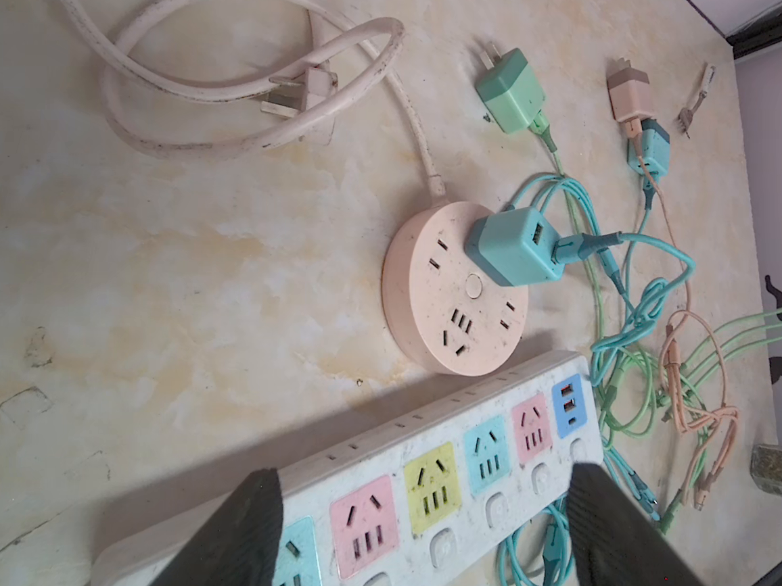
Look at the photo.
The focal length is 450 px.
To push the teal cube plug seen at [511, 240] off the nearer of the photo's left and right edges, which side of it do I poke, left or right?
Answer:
left
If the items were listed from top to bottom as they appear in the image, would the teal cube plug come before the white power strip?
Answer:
yes
